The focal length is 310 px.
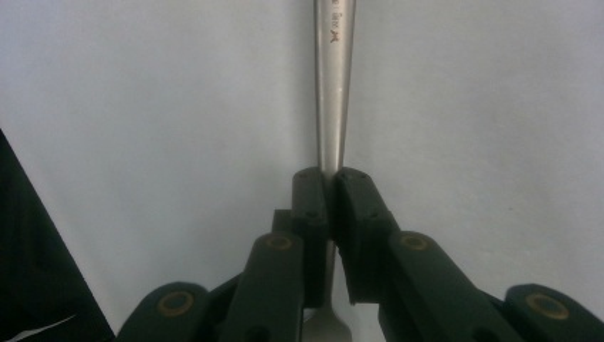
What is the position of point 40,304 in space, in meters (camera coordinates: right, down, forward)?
(-0.114, 0.058, 0.134)

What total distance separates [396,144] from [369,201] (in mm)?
52

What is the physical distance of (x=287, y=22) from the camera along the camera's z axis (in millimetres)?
116

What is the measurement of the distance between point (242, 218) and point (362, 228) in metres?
0.065

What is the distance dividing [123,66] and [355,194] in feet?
0.329

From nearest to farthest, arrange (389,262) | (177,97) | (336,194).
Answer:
(389,262) → (336,194) → (177,97)

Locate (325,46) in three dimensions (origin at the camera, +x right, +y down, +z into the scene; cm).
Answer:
(0.6, -3.3, 8.2)

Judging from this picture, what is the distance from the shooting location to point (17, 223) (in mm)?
126

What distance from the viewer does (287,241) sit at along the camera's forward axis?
0.229 feet

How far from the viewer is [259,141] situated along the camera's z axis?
0.396 ft

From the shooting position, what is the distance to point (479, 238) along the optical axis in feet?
0.416

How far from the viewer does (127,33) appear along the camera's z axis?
0.115m

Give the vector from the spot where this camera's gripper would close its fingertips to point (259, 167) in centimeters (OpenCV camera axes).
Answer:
(-2.5, -0.8, 1.0)

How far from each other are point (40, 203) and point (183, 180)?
0.198ft

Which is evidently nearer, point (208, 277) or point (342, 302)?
point (342, 302)

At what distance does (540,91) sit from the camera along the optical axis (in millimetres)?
121

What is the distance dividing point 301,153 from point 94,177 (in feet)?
0.268

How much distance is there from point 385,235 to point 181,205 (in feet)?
0.276

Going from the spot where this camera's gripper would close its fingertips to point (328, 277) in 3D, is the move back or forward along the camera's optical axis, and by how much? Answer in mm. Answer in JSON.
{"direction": "back", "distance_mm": 19}

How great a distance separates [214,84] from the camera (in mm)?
118

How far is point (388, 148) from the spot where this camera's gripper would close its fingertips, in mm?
31

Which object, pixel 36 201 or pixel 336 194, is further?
pixel 36 201

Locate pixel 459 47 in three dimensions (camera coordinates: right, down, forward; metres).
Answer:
(0.061, -0.048, 0.119)

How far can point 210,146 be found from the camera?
4.75 inches

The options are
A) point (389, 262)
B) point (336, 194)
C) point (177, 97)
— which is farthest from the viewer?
point (177, 97)

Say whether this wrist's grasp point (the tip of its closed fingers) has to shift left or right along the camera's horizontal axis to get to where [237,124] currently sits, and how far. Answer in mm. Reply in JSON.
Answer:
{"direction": "left", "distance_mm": 34}

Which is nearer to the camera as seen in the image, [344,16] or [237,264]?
[344,16]
